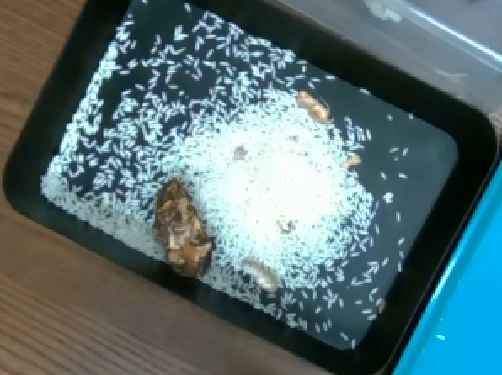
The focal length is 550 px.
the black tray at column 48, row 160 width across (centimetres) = 19.6
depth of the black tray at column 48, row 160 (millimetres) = 379
